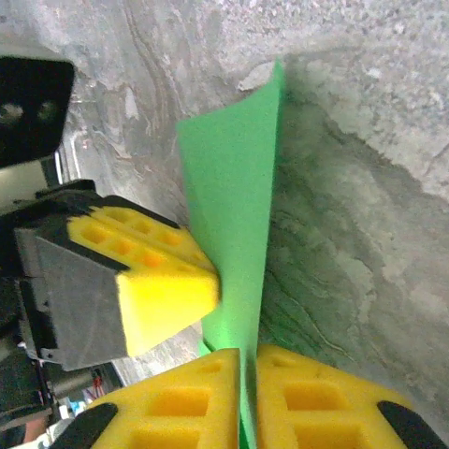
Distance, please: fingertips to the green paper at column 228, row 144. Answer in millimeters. 69
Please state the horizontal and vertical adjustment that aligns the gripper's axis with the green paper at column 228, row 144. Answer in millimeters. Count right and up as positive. -6, 44
